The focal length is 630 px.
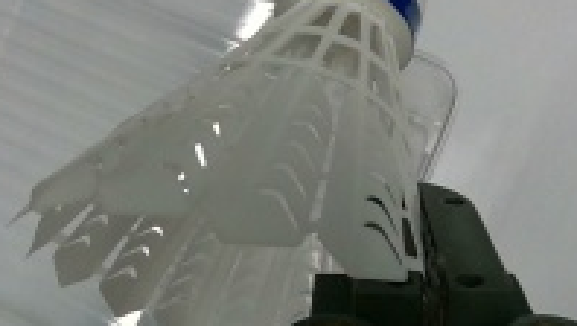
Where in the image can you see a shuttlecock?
(284, 144)

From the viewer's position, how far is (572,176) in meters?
0.250

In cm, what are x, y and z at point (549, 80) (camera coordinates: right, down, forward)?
(10.8, -3.4, 25.7)

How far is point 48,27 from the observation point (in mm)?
298

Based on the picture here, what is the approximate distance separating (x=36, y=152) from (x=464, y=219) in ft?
0.768

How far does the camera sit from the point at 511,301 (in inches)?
3.14

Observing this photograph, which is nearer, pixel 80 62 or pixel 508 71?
pixel 508 71

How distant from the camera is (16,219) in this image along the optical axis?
285mm

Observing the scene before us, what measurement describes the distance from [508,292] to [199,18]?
0.231 m

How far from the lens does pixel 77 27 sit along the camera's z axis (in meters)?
0.296

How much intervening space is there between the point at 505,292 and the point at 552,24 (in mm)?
211

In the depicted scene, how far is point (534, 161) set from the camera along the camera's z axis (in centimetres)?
25.3

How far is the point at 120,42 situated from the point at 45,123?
0.162 feet

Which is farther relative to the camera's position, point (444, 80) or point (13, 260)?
point (13, 260)

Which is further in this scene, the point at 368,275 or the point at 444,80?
the point at 444,80

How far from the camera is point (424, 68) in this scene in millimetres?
267

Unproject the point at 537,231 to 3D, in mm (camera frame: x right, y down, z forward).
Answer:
(102, 28, 249)

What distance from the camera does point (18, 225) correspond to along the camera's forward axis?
0.946ft
